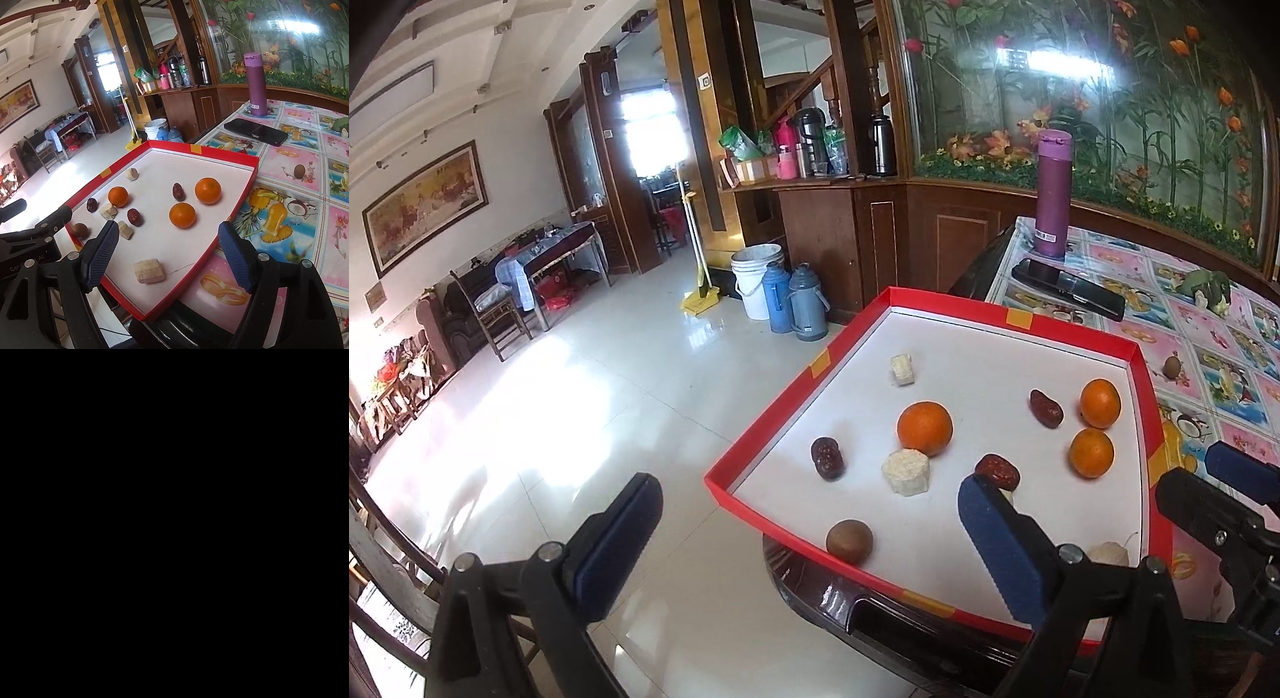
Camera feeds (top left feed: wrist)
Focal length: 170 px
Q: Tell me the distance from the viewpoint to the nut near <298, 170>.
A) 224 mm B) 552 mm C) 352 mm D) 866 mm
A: A
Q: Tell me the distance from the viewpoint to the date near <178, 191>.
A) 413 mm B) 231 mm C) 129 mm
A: B
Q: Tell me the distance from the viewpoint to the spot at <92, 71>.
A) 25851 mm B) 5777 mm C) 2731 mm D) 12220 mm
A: C
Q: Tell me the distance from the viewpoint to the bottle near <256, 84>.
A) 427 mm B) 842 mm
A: A
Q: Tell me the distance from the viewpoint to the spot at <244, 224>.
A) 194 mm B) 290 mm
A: A
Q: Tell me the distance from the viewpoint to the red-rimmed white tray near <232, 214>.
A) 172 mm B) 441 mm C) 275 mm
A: A
